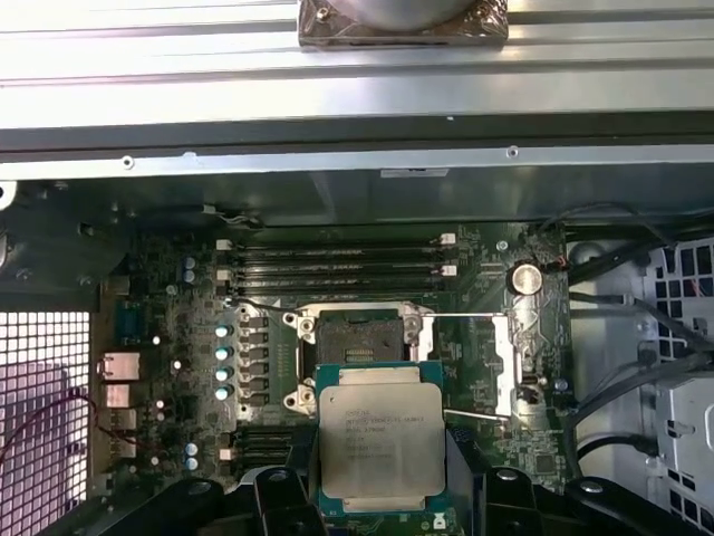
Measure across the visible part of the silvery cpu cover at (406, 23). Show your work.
Real size ≈ 15.2 cm
Edge pixels: (299, 23), (507, 23)
Size in pixels = 507 − 299 = 208 px
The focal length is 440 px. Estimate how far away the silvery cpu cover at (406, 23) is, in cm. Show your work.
Distance from the camera = focal length × real size / size in pixels = 440 × 15.2 / 208 = 32.2 cm
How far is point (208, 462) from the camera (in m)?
0.295
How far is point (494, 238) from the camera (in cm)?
30.4
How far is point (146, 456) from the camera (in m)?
0.290
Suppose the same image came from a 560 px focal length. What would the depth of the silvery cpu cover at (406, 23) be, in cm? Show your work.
Distance from the camera = focal length × real size / size in pixels = 560 × 15.2 / 208 = 40.9 cm
